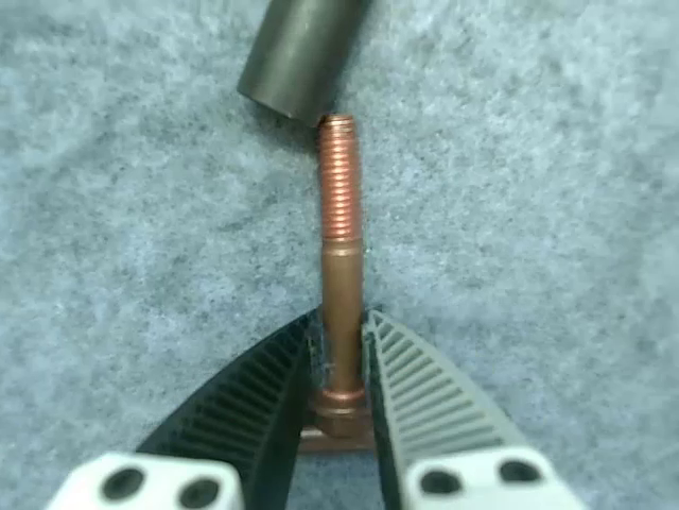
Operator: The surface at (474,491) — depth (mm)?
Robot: 67 mm
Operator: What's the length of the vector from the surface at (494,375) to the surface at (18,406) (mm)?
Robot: 124 mm
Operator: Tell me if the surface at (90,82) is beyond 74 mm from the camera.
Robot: Yes
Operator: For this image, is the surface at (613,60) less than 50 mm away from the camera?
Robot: No
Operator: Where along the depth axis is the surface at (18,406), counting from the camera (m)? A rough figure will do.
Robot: 0.12 m
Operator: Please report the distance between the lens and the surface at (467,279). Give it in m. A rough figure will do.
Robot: 0.12 m
